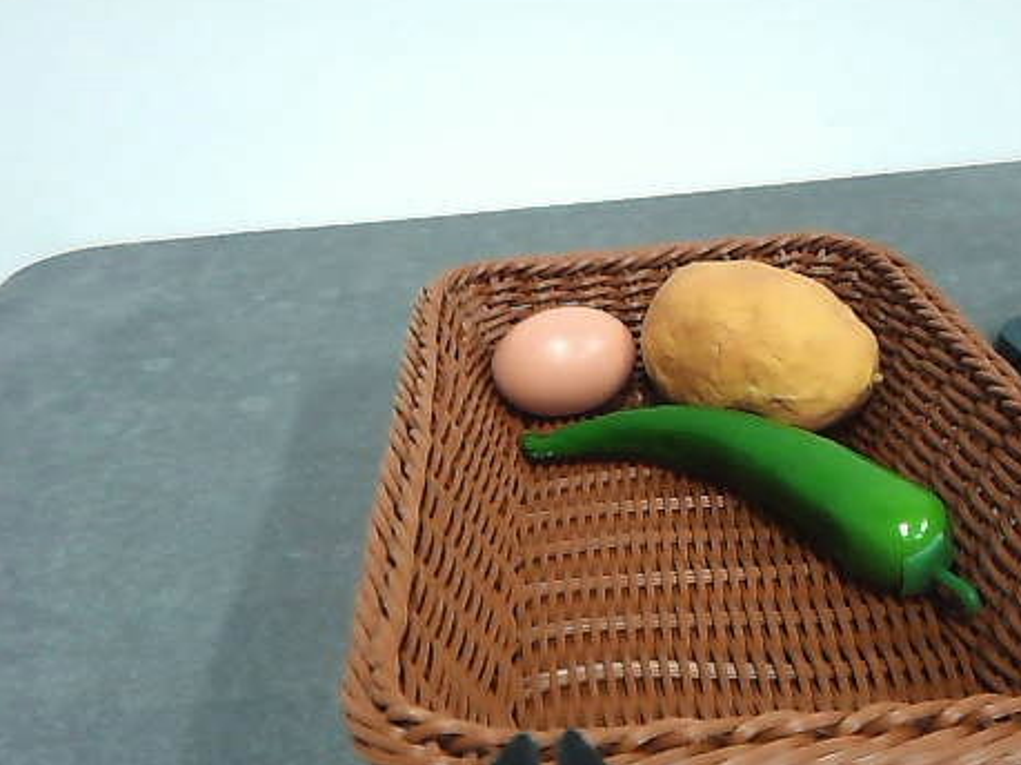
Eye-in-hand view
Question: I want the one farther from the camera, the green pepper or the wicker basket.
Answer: green pepper

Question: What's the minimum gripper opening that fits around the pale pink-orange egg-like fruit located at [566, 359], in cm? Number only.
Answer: 5.7

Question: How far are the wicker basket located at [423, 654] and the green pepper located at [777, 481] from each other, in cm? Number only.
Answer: 14.2

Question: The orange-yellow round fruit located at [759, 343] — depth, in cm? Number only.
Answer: 36.1

